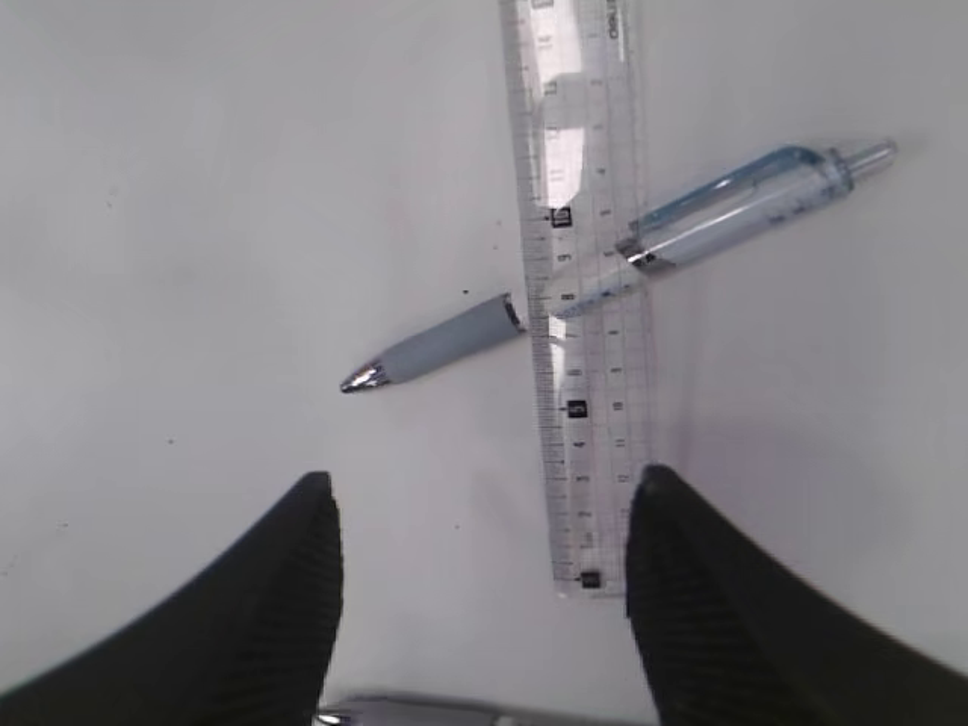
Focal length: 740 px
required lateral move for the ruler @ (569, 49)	right
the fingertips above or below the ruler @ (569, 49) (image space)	below
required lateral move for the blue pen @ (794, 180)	right
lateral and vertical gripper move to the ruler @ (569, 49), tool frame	right by 2 cm and up by 6 cm
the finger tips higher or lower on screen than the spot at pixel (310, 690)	higher
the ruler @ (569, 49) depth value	18 cm
